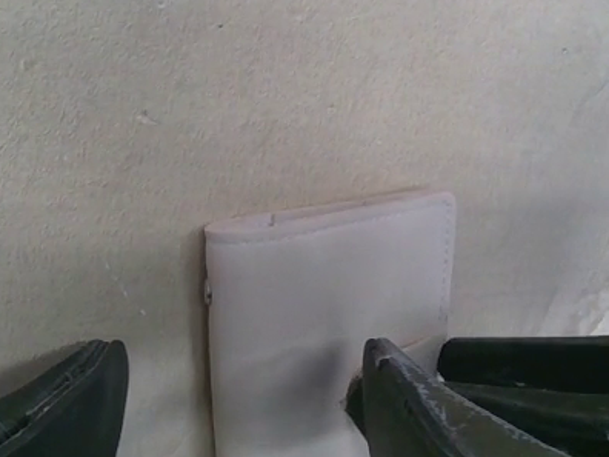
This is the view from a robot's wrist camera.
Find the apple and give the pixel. No apple in this image
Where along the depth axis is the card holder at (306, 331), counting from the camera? 17 cm
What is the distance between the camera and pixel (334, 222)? 17 cm
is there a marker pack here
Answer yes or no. No
